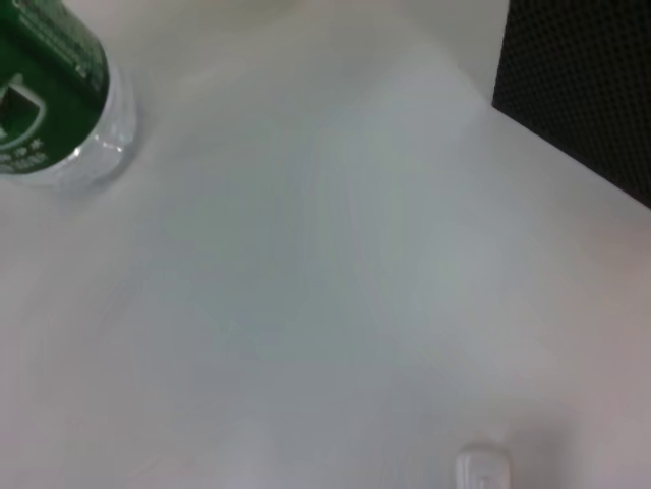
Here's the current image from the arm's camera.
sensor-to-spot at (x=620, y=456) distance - 7.3 inches.
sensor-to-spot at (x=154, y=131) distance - 9.2 inches.
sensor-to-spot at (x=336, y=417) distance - 7.9 inches.
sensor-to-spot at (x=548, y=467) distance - 7.4 inches.
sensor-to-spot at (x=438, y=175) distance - 8.4 inches.
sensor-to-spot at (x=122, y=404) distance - 8.4 inches.
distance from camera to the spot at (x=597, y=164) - 7.9 inches.
